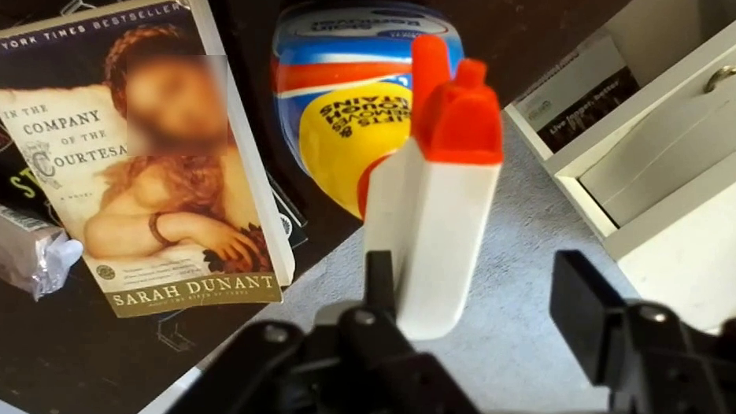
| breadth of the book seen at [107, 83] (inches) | 5 |
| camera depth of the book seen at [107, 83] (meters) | 0.33 |
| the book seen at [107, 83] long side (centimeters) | 21 |
